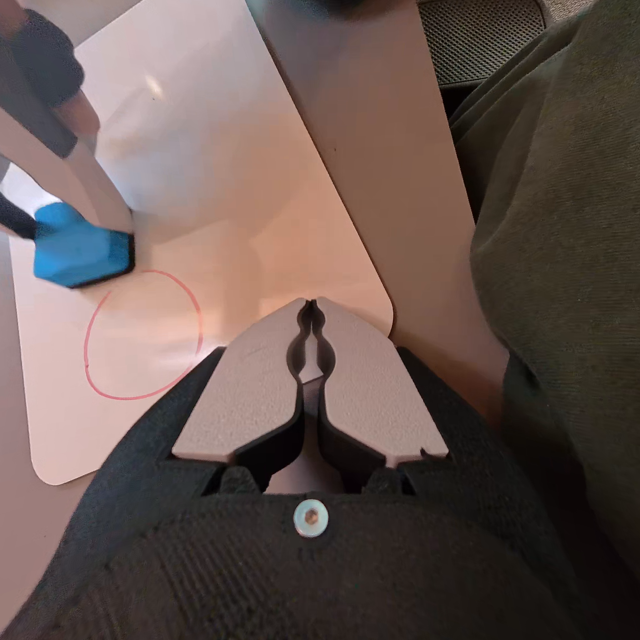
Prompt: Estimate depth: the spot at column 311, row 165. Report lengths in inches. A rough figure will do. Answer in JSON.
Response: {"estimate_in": 7}

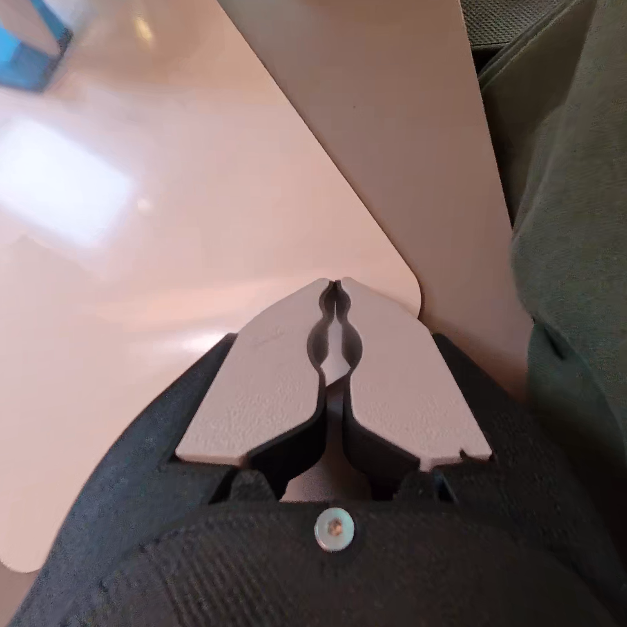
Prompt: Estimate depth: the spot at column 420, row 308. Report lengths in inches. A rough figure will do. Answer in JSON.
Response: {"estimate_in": 5}

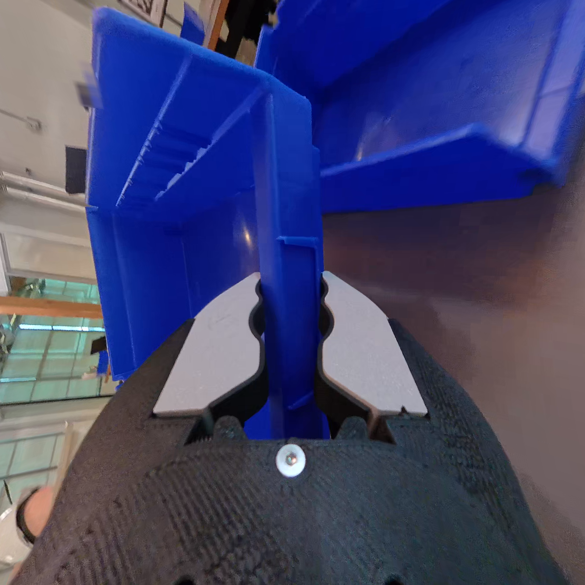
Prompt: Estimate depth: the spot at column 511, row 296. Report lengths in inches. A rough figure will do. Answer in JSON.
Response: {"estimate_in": 6}

